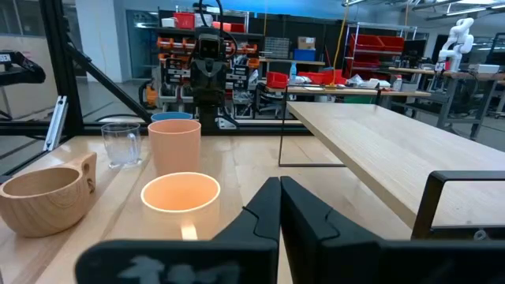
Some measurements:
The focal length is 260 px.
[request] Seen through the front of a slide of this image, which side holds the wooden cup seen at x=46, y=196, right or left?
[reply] left
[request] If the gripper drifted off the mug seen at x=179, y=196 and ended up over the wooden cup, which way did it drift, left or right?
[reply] left
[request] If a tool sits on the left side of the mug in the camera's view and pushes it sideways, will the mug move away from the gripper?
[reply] no
